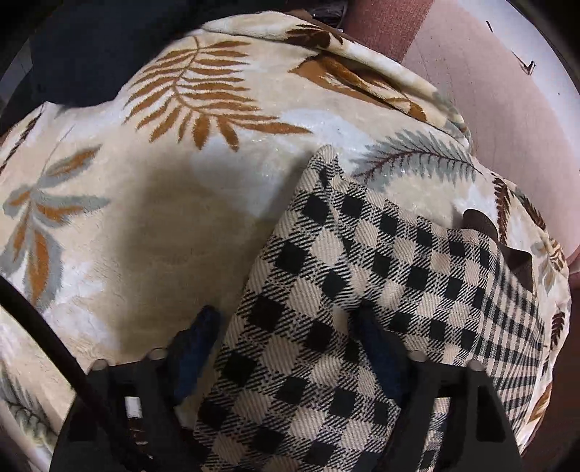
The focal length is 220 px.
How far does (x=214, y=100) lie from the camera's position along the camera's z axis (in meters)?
0.129

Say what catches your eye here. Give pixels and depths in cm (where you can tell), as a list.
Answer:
- pinkish-brown floor (508,109)
- blanket (163,182): 11.1 cm
- checked cloth (344,291): 10.3 cm

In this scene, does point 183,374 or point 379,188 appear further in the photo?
point 379,188

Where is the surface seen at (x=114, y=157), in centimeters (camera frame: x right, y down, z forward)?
(-11.6, -6.2, 10.6)

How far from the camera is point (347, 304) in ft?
0.338

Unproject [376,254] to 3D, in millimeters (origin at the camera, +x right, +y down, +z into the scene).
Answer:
(48, 2, 112)

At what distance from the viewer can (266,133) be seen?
13.4 cm

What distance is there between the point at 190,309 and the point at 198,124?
0.378ft

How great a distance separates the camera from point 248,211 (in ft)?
0.397

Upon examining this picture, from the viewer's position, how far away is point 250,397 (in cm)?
7.6

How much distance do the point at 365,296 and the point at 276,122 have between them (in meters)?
0.127

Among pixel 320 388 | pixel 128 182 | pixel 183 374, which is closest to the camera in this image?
pixel 183 374

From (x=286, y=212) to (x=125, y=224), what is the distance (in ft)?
0.303

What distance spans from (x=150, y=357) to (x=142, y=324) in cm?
4.0

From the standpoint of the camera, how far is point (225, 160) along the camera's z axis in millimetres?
123

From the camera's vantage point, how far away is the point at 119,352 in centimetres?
8.5

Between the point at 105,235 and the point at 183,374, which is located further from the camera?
the point at 105,235

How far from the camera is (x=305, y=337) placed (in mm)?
89
